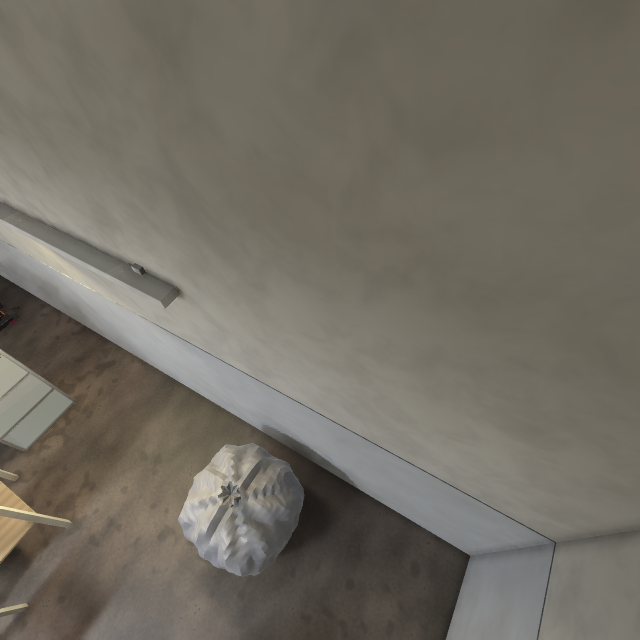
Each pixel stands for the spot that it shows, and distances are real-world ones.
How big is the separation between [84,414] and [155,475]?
0.695 metres

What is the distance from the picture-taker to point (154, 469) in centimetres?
220.3

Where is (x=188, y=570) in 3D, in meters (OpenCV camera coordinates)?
(-0.685, 1.305, 1.905)

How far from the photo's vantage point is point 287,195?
621 millimetres

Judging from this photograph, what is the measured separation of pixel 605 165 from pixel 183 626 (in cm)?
236.4

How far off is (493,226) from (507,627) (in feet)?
4.648

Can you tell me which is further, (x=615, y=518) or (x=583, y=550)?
(x=583, y=550)

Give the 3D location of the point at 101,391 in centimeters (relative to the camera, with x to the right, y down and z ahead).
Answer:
(-150.3, 49.2, 251.4)

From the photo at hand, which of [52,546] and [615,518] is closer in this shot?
[615,518]

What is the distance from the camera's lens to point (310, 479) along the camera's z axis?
2.136m

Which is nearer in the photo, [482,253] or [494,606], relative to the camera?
[482,253]

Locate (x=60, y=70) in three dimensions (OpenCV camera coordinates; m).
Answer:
(-0.487, -0.468, 0.685)

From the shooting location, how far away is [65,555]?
1966 millimetres

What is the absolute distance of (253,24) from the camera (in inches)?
17.13

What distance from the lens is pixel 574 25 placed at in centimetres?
30.0

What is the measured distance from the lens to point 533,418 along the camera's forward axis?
73.1 centimetres

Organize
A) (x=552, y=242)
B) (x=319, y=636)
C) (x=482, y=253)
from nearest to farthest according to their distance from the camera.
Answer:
(x=552, y=242) < (x=482, y=253) < (x=319, y=636)

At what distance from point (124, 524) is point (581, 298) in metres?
2.420

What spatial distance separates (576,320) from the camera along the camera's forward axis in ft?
1.670

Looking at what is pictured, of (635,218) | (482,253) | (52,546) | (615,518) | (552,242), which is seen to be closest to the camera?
(635,218)

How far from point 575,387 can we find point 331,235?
481mm

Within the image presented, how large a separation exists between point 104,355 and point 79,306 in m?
0.472

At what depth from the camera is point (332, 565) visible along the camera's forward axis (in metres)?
1.892
